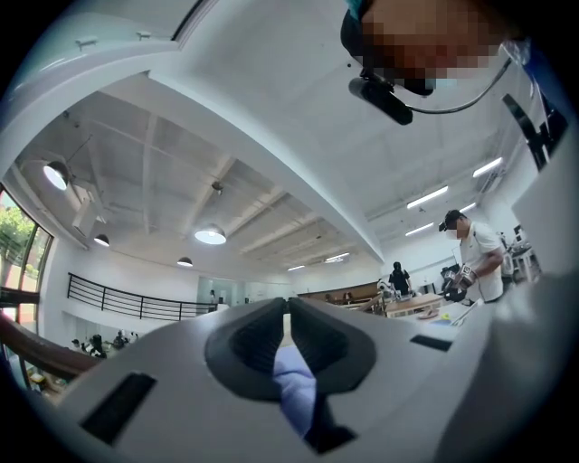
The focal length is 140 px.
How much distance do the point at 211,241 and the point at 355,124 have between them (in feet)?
10.399

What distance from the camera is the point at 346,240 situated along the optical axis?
5.594 metres

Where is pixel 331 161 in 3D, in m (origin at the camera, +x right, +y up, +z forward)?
(0.863, 1.479, 2.512)

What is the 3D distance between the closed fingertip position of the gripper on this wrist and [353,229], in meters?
2.149

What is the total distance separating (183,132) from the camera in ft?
5.290

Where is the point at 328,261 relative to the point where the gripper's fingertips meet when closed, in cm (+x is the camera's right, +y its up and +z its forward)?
(195.4, -132.7, 639.4)

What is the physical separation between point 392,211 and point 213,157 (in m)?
5.062

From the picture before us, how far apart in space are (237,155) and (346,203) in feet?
6.531

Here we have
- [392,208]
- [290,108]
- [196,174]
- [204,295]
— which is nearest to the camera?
[290,108]

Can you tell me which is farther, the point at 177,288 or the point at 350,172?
the point at 177,288

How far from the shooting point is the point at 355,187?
3.147 meters

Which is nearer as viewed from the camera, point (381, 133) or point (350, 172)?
point (381, 133)

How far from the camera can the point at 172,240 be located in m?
4.079

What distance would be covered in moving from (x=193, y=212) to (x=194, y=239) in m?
1.911

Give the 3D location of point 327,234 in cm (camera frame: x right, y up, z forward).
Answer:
(149.3, -2.9, 511.5)

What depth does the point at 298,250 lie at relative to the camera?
6.116 meters

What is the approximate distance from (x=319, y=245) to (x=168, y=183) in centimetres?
564.5

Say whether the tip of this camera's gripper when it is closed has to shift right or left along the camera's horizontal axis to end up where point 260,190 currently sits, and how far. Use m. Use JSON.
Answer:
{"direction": "left", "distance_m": 0.719}

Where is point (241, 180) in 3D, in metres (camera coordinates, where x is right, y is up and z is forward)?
(-1.092, 1.223, 2.891)

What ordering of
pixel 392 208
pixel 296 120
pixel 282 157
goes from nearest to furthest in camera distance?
pixel 282 157 < pixel 296 120 < pixel 392 208

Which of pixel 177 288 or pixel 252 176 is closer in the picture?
pixel 252 176

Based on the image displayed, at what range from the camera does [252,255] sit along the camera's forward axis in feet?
21.275

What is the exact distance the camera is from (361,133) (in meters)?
1.962

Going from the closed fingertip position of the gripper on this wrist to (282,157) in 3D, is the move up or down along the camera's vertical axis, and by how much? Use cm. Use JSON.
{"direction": "up", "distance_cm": 63.9}

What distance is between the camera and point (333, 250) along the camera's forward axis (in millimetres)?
6317

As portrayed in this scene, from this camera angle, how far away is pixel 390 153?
7.343ft

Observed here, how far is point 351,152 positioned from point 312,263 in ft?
16.780
